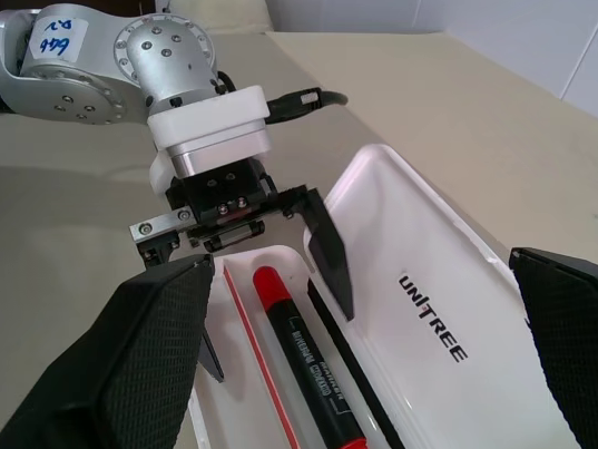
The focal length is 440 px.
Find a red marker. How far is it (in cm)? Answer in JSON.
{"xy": [342, 435], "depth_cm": 20.7}
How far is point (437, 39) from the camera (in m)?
0.792
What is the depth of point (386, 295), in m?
0.244
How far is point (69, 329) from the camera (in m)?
0.245
